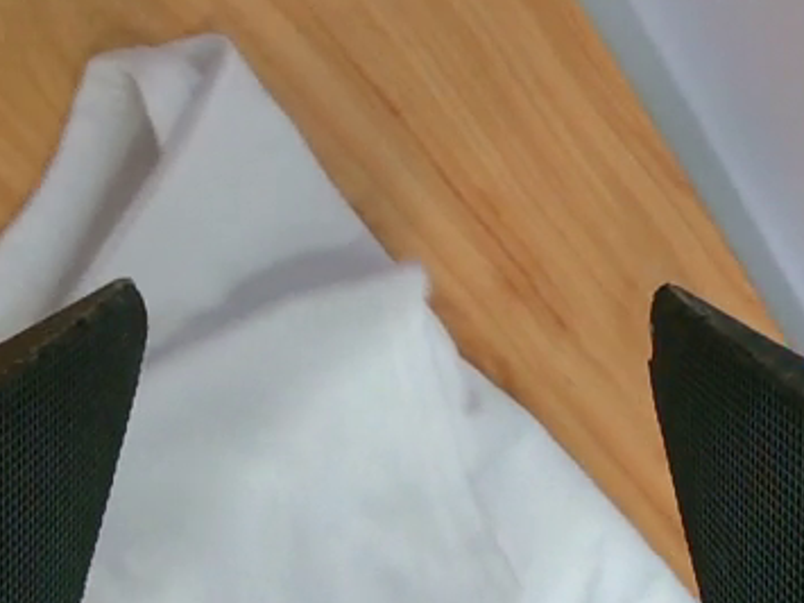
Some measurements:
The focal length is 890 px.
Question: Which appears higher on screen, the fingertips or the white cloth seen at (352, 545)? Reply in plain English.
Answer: In the picture, the fingertips appear higher than the white cloth seen at (352, 545).

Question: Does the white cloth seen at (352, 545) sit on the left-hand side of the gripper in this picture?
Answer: yes

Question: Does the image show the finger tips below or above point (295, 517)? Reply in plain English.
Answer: In the image, the finger tips are above point (295, 517).

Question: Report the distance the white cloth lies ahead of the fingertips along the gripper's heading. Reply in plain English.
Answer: 2.9 cm forward.

